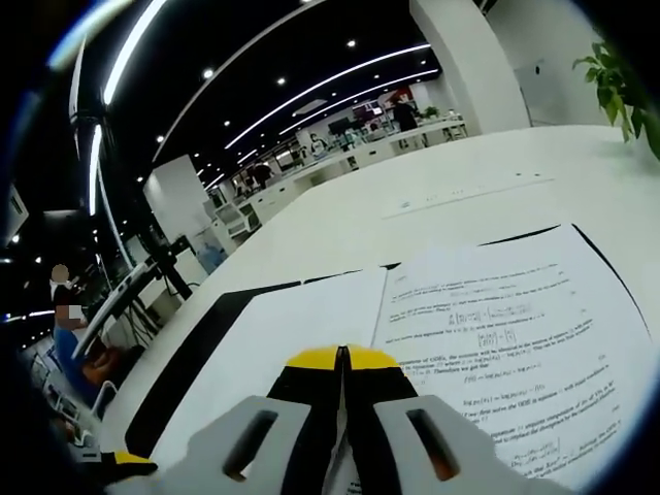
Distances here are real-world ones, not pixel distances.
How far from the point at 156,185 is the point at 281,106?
3303 millimetres

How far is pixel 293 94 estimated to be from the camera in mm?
3986

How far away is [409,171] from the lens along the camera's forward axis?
50.3 centimetres

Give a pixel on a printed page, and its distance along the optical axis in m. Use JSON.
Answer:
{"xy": [495, 320], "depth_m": 0.097}

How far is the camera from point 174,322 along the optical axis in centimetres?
33.7

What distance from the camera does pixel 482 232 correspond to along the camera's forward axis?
7.16 inches

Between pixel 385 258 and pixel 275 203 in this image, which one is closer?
pixel 385 258

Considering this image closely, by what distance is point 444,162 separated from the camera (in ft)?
1.495

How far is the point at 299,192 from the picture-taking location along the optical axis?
244.8 centimetres

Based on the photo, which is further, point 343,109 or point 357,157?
point 343,109

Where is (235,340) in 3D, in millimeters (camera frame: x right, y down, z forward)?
(-110, 94, 202)

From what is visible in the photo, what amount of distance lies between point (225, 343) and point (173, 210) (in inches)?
182.16

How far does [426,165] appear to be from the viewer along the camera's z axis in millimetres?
496

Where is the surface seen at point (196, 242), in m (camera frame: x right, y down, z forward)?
(-2.831, -0.208, 3.696)

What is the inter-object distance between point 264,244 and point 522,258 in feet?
1.570

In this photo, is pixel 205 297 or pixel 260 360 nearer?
pixel 260 360

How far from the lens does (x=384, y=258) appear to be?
22.4 cm

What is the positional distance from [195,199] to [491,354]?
509.9 cm
